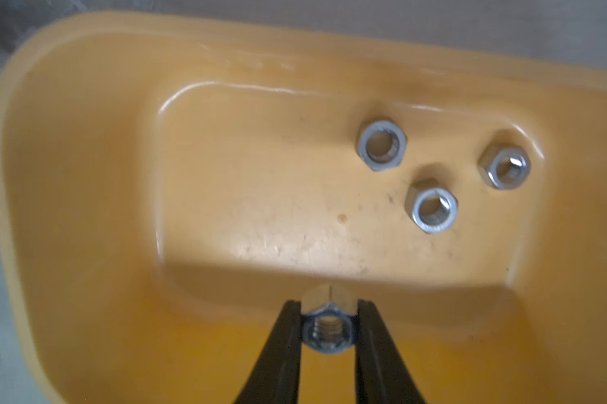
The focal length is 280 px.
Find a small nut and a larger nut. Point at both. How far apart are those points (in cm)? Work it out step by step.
Small nut: at (430, 202), depth ≈ 15.8 cm
Larger nut: at (329, 305), depth ≈ 8.6 cm
Difference across the image ≈ 6.1 cm
Depth difference = 15.8 − 8.6 = 7.2 cm
Distance = √(difference across the image² + depth difference²) = √(6.1² + 7.2²) = 9.4 cm
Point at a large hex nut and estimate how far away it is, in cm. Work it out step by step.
Position in the image: (381, 161)
Opposite edges: (357, 151), (406, 138)
Size in pixels = √((406 − 357)² + (151 − 138)²) = 51 px
Real size ≈ 2.5 cm
Distance = focal length × real size / size in pixels = 280 × 2.5 / 51 = 13.7 cm
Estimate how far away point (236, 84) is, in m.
0.15
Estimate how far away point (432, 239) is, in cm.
16.6
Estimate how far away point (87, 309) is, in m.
0.13
